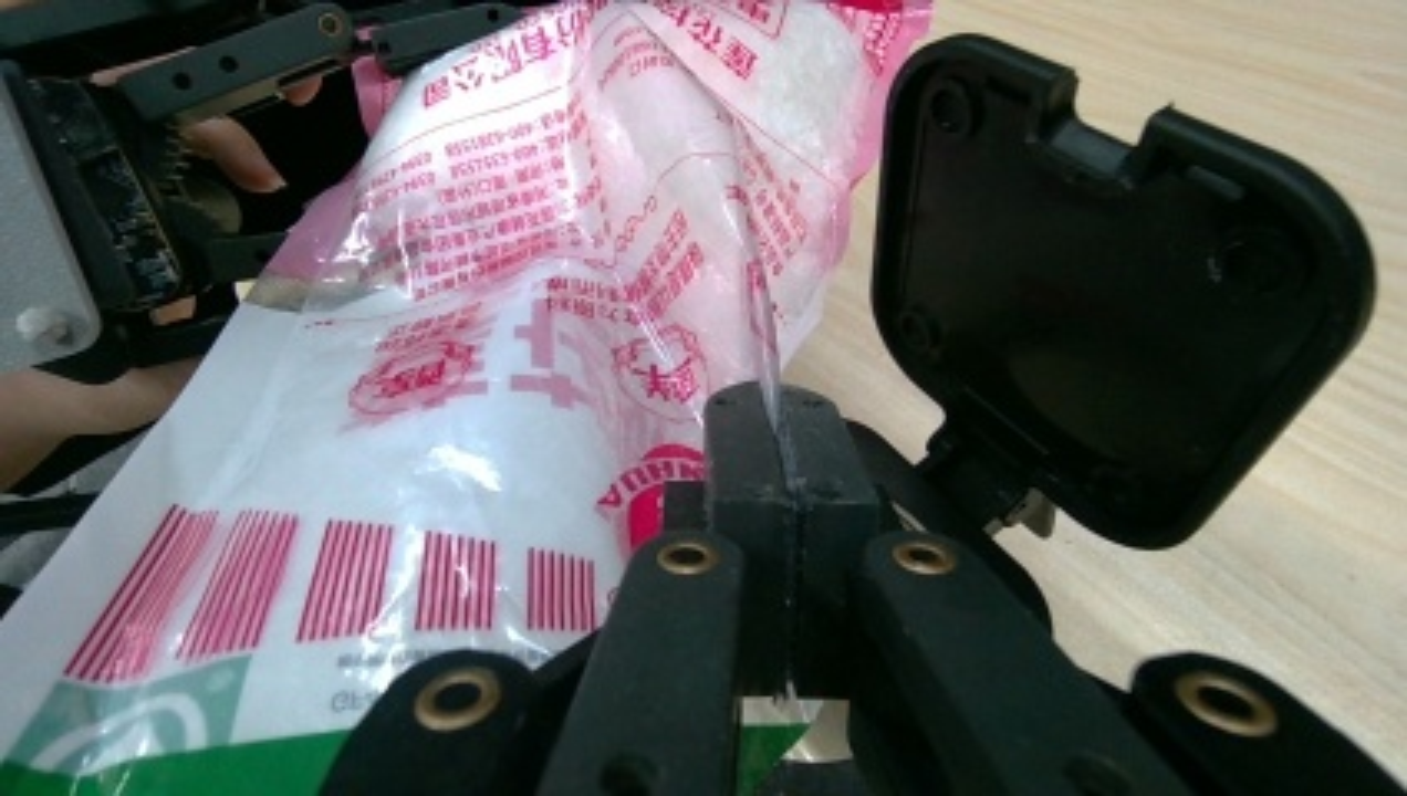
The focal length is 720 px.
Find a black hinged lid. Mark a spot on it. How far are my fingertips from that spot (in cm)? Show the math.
Where the fingertips would meet: at (758, 452), depth ≈ 11.2 cm
Black hinged lid: at (1126, 290), depth ≈ 9.9 cm
Ahead = object depth − fingertip depth = 9.9 − 11.2 = -1.3 cm
Right of the fingertips ≈ 5.0 cm
Down from the fingertips ≈ -2.3 cm
Straight-line distance = √(ahead² + right² + down²) = √((-1.3)² + 5.0² + (-2.3)²) = 5.7 cm
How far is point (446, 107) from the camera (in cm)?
15.6
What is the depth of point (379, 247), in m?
0.154
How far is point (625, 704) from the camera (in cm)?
5.5
